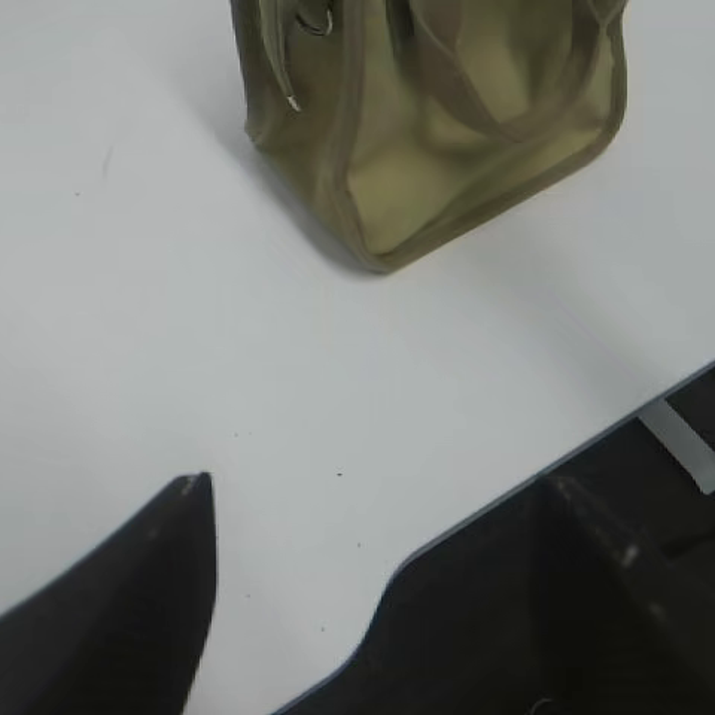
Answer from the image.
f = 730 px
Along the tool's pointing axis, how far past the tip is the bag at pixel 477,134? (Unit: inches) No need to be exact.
13 inches forward.

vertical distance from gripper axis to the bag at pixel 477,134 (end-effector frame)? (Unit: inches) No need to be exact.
About 1 inch up.

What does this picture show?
An olive-green bag with straps stands on a white tabletop with a curved edge, with dark, blurry gripper fingers in the foreground.

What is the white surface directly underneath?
An olive-green bag

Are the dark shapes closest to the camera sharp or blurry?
Blurry

